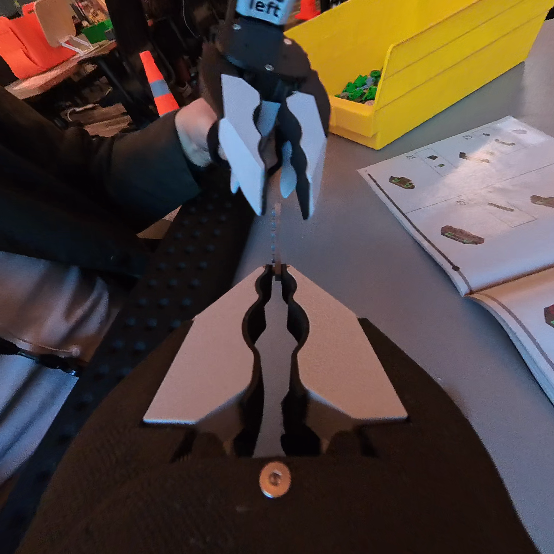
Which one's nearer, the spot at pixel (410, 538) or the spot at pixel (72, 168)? spot at pixel (410, 538)
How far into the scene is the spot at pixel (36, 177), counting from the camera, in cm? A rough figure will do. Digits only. 25
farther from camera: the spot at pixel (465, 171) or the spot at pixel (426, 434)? spot at pixel (465, 171)
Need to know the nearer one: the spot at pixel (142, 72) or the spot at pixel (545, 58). spot at pixel (545, 58)
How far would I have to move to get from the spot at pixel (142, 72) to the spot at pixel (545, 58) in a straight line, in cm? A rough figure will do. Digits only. 237
